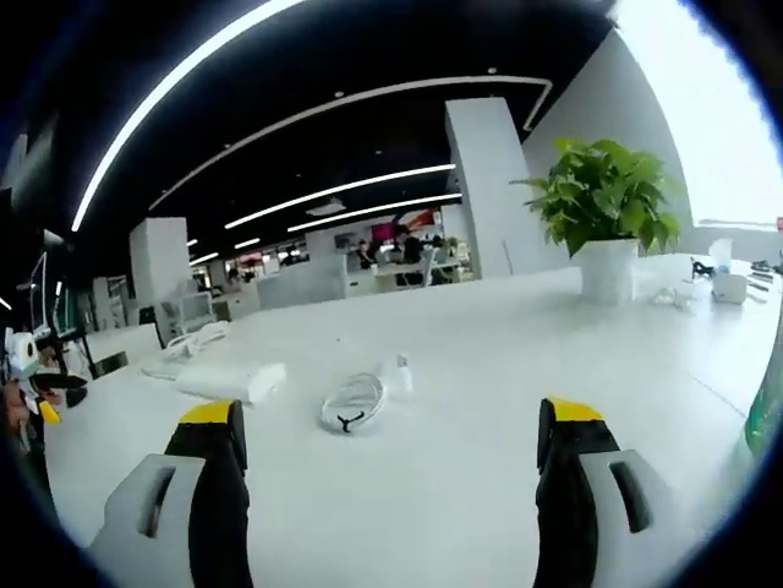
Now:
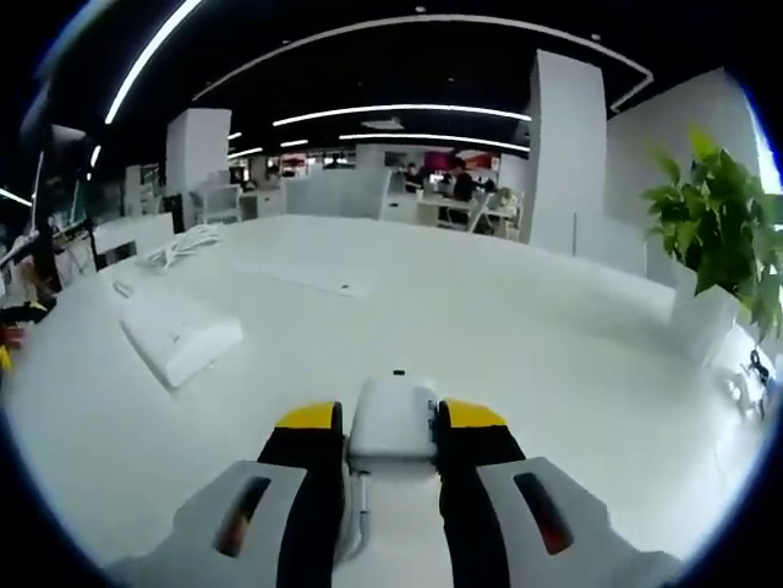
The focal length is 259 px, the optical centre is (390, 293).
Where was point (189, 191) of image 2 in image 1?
[160, 302]
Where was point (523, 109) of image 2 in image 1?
[448, 159]
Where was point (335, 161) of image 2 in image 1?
[290, 254]
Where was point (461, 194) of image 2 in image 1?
[411, 257]
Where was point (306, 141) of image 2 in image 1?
[258, 239]
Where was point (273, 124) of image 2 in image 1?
[225, 227]
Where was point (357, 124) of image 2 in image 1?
[302, 214]
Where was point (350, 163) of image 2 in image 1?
[303, 253]
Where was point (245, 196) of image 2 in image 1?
[215, 302]
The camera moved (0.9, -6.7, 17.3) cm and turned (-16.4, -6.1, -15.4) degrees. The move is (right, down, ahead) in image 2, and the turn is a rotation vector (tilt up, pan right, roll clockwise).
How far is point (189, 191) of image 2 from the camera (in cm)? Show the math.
Same point in image 1: (160, 302)
Lens distortion: too large to triangulate
Depth by eye ≈ 317.5 cm
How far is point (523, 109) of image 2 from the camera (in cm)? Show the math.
Same point in image 1: (448, 159)
Lens distortion: too large to triangulate
Depth by eye ≈ 277.9 cm
